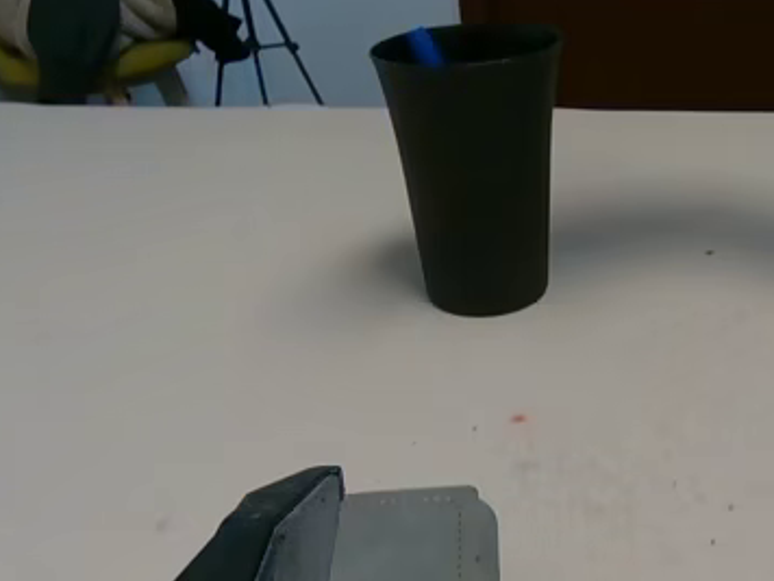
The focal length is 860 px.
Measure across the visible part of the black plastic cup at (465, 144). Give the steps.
Physical size ≈ 13.2 cm
Edge pixels: (465, 27), (465, 314)
Size in pixels = 314 - 27 = 287 px
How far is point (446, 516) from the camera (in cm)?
24.6
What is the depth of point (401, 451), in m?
0.317
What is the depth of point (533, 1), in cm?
201.7
